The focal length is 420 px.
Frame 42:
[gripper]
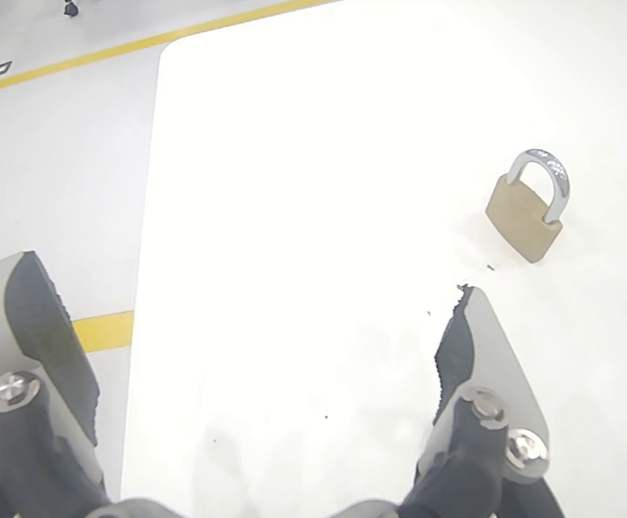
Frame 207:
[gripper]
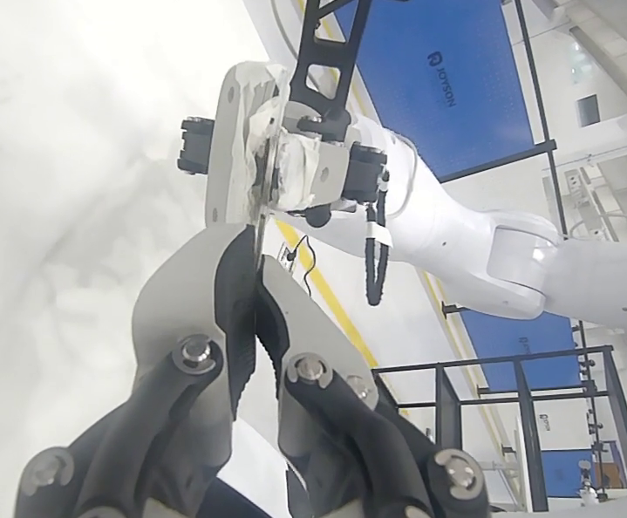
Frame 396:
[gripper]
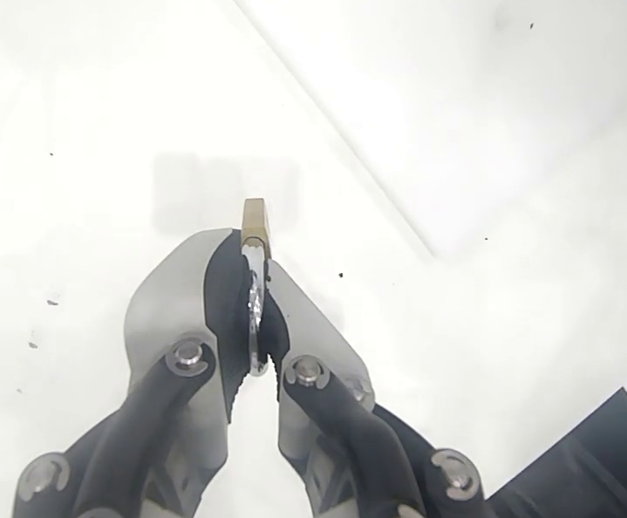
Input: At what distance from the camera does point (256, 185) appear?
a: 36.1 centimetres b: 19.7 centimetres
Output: b
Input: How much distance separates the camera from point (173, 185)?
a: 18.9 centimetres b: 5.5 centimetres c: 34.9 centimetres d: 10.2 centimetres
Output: a
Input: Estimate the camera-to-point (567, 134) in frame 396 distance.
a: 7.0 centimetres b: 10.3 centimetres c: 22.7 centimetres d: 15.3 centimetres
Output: c
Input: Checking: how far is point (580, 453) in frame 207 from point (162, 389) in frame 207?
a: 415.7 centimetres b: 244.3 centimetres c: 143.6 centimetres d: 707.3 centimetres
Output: a
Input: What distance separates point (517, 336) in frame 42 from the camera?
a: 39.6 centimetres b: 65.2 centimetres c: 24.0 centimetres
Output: c
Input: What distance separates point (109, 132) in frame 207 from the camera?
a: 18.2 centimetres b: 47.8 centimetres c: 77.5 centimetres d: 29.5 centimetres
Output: d
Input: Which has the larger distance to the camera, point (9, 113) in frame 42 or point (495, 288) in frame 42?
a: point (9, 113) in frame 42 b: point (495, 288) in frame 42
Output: a
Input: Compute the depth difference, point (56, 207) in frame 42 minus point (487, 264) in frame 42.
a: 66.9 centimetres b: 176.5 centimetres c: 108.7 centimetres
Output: c
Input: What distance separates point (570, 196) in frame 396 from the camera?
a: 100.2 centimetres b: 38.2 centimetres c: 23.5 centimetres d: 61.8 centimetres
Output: c
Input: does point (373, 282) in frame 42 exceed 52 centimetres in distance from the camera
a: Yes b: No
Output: b
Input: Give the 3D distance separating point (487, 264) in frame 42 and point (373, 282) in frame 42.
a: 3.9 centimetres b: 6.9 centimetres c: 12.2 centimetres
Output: b
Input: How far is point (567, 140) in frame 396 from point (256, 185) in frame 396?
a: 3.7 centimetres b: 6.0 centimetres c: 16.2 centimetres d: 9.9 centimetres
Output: c
